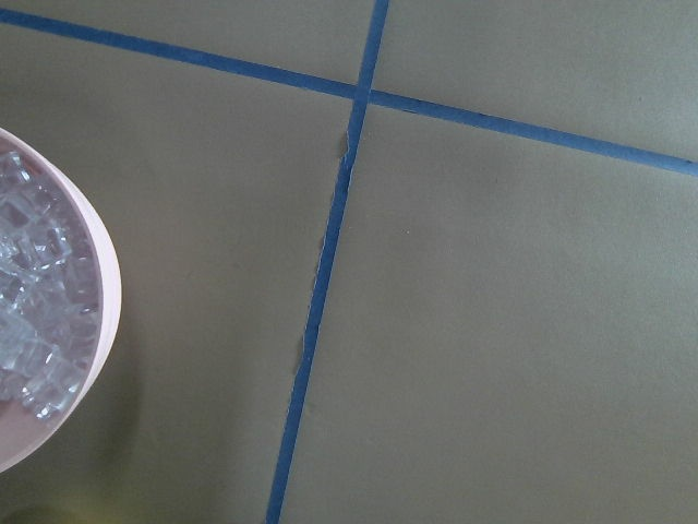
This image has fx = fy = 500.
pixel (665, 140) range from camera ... 37.2 centimetres
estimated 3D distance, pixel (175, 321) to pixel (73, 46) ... 20.6 centimetres
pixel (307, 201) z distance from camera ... 36.2 centimetres
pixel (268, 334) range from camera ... 36.2 centimetres
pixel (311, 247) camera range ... 36.3 centimetres
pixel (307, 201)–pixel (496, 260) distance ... 14.5 centimetres
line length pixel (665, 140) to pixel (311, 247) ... 27.4 centimetres
